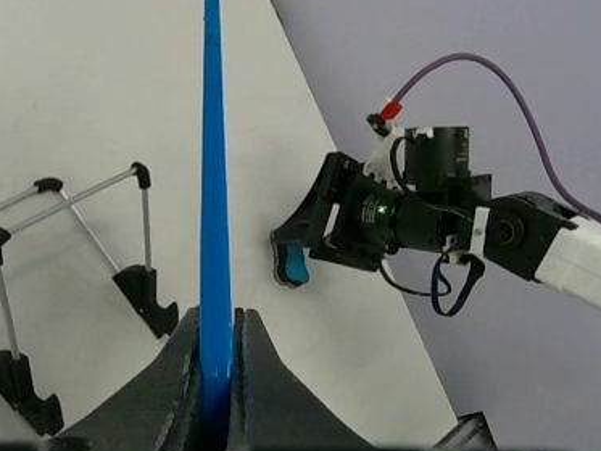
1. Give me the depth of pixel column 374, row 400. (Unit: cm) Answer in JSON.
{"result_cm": 76.7}
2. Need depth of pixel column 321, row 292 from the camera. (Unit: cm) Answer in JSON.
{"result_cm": 77.8}
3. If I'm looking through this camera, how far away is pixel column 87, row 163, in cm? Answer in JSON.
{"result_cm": 58.8}
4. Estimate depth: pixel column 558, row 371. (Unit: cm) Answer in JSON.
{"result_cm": 85.8}
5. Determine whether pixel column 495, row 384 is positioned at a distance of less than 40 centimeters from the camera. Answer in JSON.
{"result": false}
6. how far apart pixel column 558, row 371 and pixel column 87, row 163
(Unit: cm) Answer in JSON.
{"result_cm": 65.6}
